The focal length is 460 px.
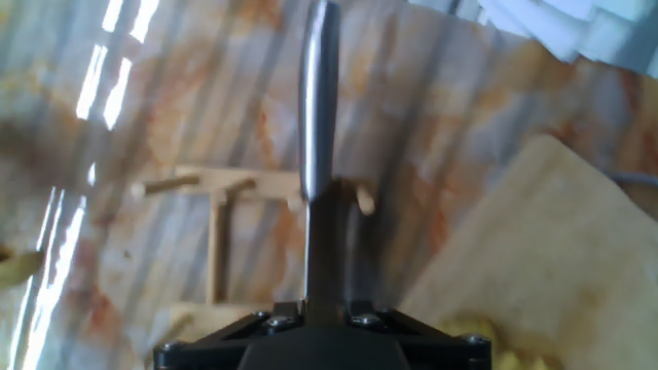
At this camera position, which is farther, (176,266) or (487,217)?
(176,266)

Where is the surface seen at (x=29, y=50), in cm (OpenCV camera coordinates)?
(-23.7, -10.2, 36.5)

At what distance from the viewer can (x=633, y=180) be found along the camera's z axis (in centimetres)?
36.1

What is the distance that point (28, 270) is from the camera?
0.381 meters

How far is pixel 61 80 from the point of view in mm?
366

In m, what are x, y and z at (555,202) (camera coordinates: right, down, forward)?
(0.168, 0.017, 0.350)

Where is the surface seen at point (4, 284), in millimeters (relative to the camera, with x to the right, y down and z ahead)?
(-265, 84, 376)

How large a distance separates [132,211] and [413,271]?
232 millimetres

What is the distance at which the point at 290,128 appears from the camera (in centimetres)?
36.5

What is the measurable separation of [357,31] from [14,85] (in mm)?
273

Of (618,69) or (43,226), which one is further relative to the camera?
(43,226)

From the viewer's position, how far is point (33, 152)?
0.372 m

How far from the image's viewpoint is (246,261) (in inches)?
14.85

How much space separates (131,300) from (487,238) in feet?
0.950

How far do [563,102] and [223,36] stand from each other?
0.266m

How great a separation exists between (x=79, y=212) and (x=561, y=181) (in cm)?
37.6

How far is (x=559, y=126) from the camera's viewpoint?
36.0 cm

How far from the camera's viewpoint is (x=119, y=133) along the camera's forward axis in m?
0.369

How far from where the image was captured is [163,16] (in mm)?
359

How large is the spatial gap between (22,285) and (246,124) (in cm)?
22.8
